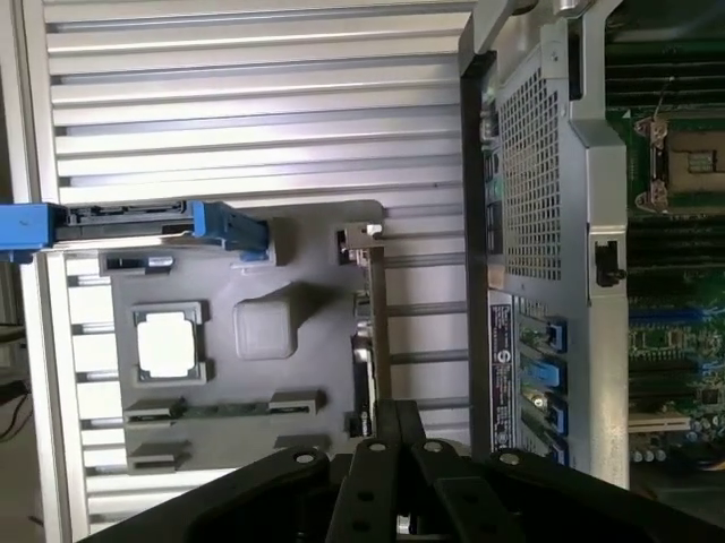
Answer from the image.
How far back from the lens is the grey tray near 228,362? Answer: About 35.5 cm.
what's the real distance the grey tray near 228,362 to the spot at 288,104 Answer: About 21.1 cm.
Please verify whether the lens is less than 22 cm from the spot at 288,104. Answer: No.
Which is nearest the camera out of the spot at 561,283 and the spot at 373,76? Answer: The spot at 561,283.
Please compute the straight-line distance between the spot at 206,34 and the spot at 373,76. Answer: About 13.6 cm.
Please tell me the depth of the spot at 653,448 as seen from the camera. Answer: About 34.2 cm.
Distance from the spot at 653,448 to the spot at 359,279? Answer: About 26.3 cm.
delta depth the spot at 206,34 vs the spot at 572,18? Answer: About 15.0 cm.
